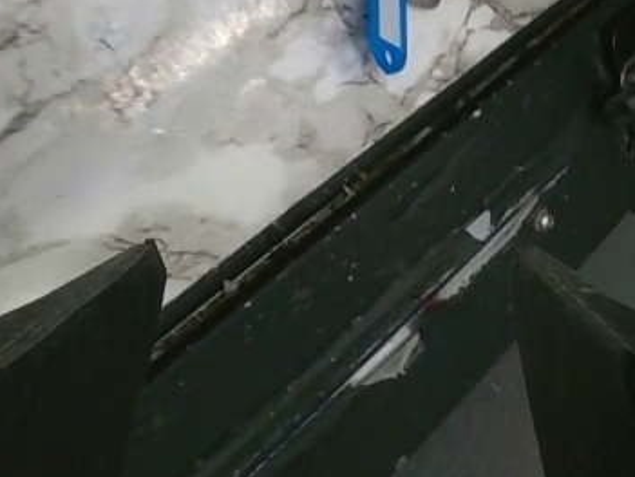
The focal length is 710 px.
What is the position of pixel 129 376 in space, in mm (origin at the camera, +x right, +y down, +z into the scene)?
(-34, 25, 135)

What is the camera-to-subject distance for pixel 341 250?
29.4cm

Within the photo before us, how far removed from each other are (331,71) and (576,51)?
15.7 centimetres

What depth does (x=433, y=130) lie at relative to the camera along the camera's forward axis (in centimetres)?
31.0

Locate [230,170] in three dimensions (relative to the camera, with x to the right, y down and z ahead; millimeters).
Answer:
(-31, -25, 256)

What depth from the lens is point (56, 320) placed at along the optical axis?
106 millimetres

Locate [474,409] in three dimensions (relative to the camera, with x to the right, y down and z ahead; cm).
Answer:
(8.0, 8.7, 36.4)

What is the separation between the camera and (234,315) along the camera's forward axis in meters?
0.27

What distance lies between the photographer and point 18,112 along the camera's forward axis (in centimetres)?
21.1

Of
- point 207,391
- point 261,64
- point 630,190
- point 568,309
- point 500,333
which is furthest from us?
point 630,190

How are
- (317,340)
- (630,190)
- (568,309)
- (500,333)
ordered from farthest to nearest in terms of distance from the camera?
(630,190) → (500,333) → (317,340) → (568,309)

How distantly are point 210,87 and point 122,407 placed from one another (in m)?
0.14

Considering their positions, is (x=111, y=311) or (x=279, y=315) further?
(x=279, y=315)

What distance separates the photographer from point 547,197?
1.183 feet

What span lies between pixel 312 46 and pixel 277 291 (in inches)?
3.76

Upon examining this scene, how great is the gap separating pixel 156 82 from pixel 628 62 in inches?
10.34

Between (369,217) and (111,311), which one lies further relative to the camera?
(369,217)

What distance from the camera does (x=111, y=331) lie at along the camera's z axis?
125 millimetres

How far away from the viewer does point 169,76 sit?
0.769 ft

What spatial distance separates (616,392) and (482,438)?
0.979 feet

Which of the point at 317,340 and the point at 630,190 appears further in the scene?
the point at 630,190

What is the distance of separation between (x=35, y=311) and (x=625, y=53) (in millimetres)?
345

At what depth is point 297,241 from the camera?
11.06 inches
